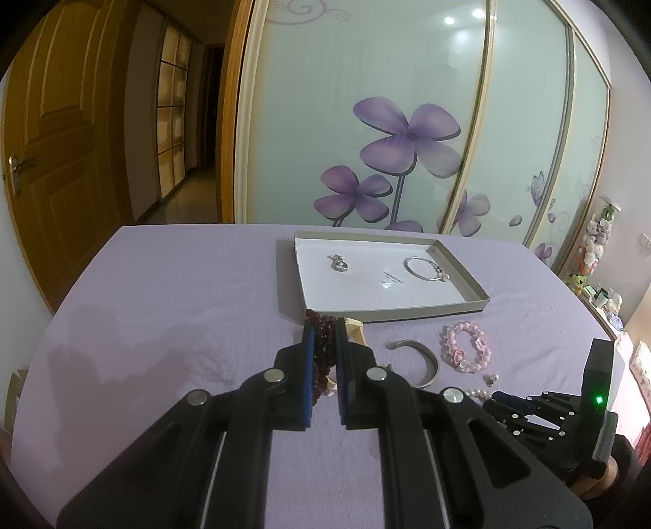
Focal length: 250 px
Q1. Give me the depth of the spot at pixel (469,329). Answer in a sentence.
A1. I'd say 31 cm.

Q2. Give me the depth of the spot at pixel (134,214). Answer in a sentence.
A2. I'd say 162 cm.

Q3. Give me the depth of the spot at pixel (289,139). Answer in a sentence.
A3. I'd say 68 cm.

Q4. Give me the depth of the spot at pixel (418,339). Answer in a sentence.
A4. I'd say 29 cm.

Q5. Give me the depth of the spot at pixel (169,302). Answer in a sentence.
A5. I'd say 28 cm.

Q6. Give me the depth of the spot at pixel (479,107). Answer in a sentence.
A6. I'd say 67 cm.

